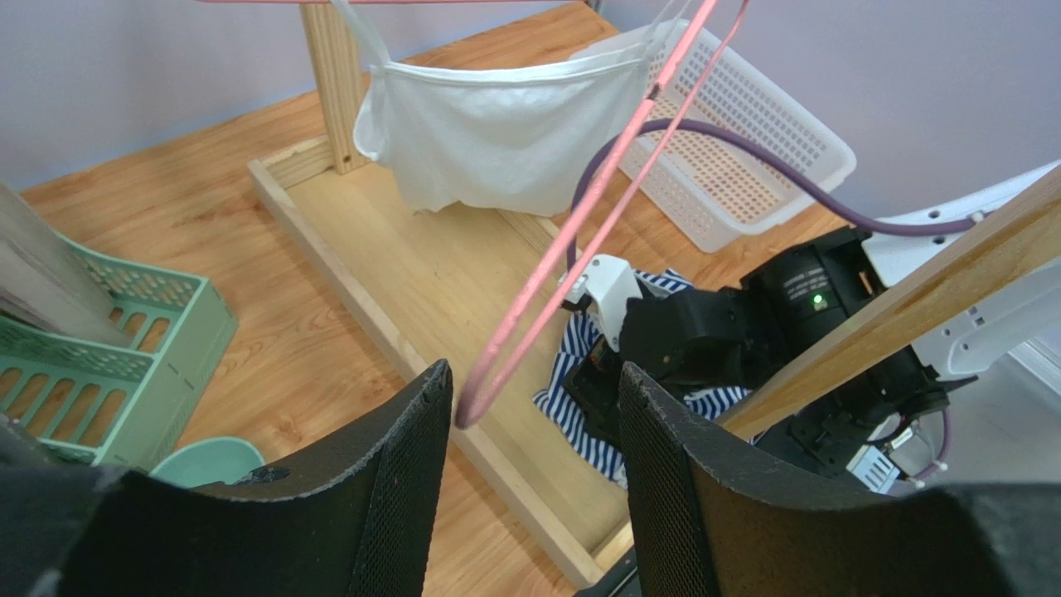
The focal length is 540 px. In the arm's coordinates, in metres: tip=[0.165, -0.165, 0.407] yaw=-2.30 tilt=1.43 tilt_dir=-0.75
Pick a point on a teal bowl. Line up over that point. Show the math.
Teal bowl: pixel (199, 461)
Spot straight below the gripper: (469, 554)
Offset right in the image ≈ -0.235 m
Offset up in the image ≈ 0.057 m
Image right, in the arm's axes = (cos(yaw), sin(yaw)) = (cos(-2.30), sin(-2.30)) = (-0.666, -0.746)
Image up, in the arm's axes = (-sin(yaw), cos(yaw)) = (0.746, -0.666)
Move = offset right × image right + offset up × image up = -0.235 × (-0.666, -0.746) + 0.057 × (0.746, -0.666) = (0.199, 0.137) m
New position = tip + move = (0.165, -0.165) + (0.199, 0.137) = (0.364, -0.028) m
Distance to move = √(0.199² + 0.137²) = 0.242 m
Lined up to begin with (within 0.02 m)? 0.242 ≥ 0.02, so no
